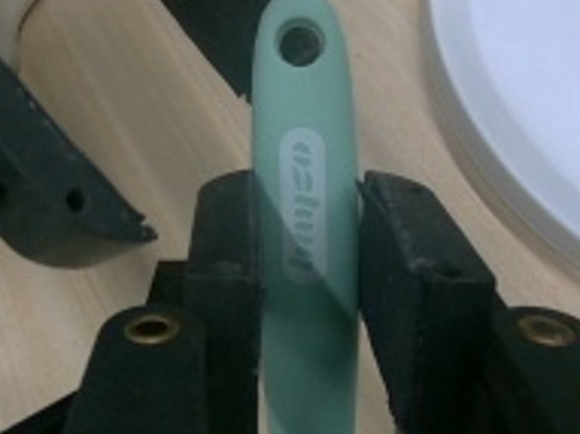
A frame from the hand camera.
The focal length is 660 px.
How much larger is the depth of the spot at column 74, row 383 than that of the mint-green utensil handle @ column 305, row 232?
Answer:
3 inches
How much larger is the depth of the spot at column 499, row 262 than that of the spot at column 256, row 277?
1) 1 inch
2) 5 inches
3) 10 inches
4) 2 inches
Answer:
2)
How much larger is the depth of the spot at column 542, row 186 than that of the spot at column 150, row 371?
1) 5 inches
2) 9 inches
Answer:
1)
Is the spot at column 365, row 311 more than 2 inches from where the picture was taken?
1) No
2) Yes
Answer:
2)
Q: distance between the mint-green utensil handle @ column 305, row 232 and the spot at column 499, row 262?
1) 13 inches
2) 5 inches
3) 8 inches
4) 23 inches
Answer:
2)
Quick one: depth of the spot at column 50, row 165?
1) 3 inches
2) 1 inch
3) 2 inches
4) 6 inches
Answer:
1)
